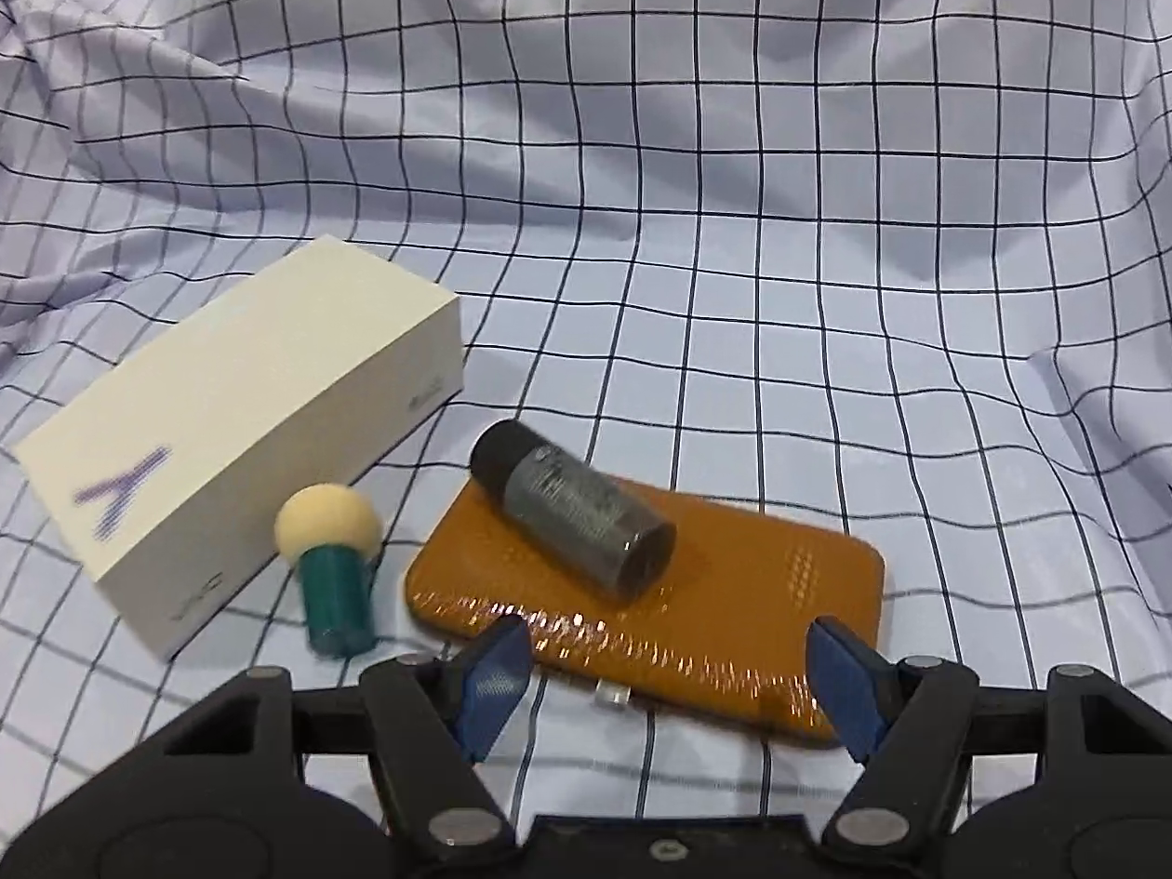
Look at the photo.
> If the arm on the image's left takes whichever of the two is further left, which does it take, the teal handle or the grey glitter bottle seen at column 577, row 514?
the teal handle
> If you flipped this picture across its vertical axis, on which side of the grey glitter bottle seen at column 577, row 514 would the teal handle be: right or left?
right
